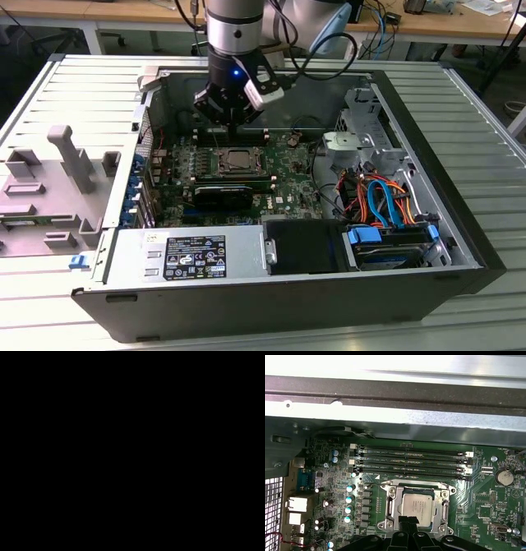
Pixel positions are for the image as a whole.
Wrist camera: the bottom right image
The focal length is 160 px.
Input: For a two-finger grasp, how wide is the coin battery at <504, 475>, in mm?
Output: About 23 mm
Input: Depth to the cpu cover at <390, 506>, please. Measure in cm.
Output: About 21.5 cm
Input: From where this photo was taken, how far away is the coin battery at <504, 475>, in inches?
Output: About 8.2 in
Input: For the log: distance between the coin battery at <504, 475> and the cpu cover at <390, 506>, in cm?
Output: About 15.4 cm
